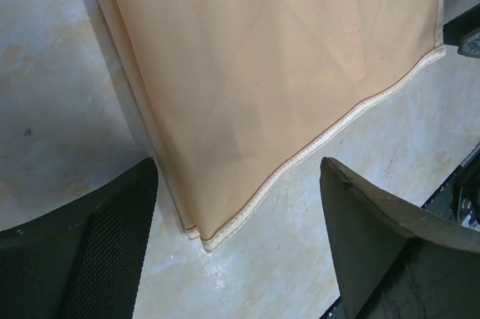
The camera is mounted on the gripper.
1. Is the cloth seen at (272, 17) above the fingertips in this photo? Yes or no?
Yes.
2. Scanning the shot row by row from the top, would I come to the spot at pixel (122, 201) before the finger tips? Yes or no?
No.
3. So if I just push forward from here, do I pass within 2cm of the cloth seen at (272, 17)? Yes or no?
no
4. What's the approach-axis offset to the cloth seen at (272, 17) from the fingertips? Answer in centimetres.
6.8cm from the fingertips.
